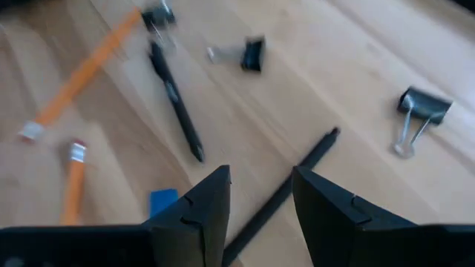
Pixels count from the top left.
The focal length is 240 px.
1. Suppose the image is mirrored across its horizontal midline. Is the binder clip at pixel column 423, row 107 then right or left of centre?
Right
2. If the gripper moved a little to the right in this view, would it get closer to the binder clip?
Yes
